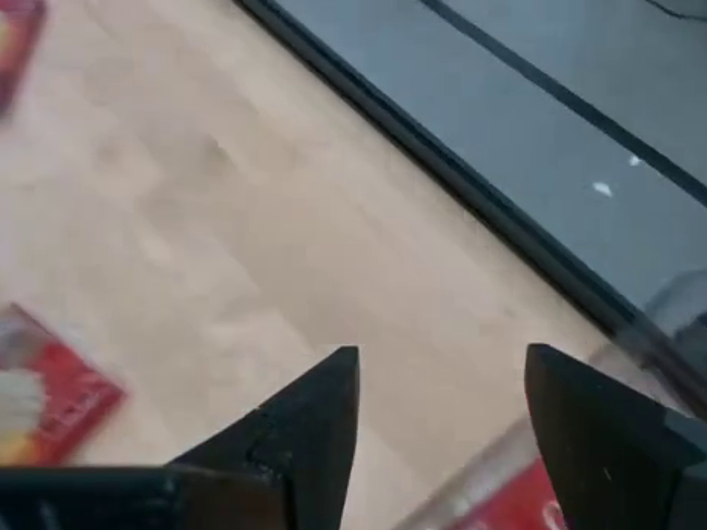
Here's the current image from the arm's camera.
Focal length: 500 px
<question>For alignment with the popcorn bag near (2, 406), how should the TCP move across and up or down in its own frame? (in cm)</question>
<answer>left 23.5 cm / down 11.2 cm</answer>
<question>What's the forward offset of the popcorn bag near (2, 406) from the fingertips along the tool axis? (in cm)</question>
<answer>14.4 cm</answer>
